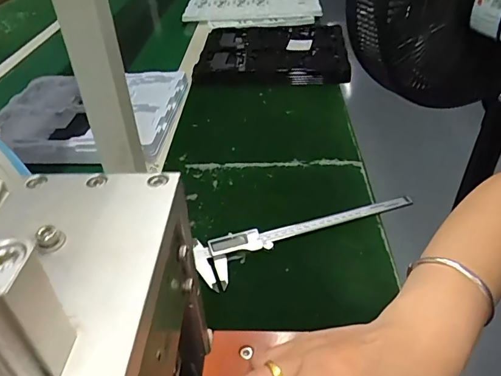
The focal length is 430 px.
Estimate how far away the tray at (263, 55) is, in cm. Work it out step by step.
Opposite edges: (193, 70), (350, 63)
True span: about 35.4 cm
Span in the image = sqrt((350 - 193)^2 + (70 - 63)^2) = 157 px
Depth = focal length * true span / span in the image = 430 * 35.4 / 157 = 97.0 cm
